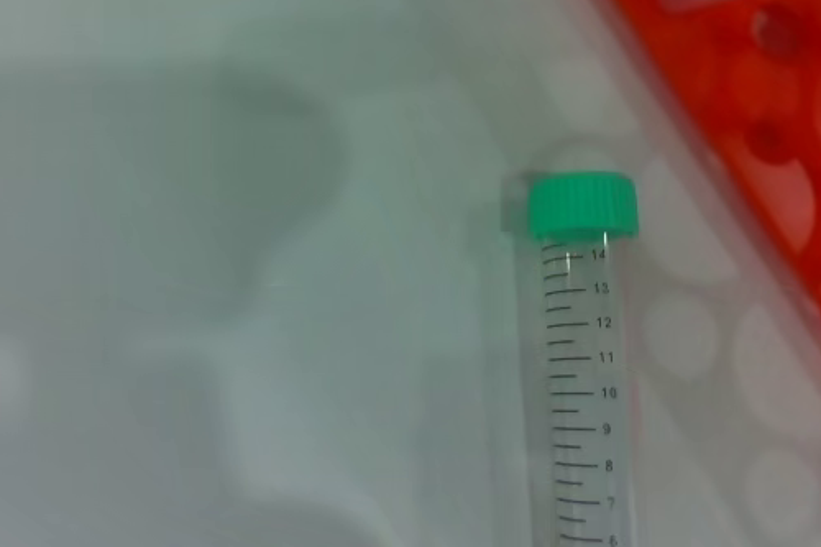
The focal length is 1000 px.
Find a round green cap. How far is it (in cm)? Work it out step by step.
Pixel: (575, 206)
Endpoints: (529, 206), (636, 206)
Apparent size = 636 - 529 = 107 px
True size ≈ 1.9 cm
Depth = focal length · true size / apparent size = 1000 · 1.9 / 107 = 17.8 cm
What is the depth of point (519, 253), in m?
0.195
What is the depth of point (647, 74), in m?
0.210
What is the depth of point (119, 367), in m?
0.173
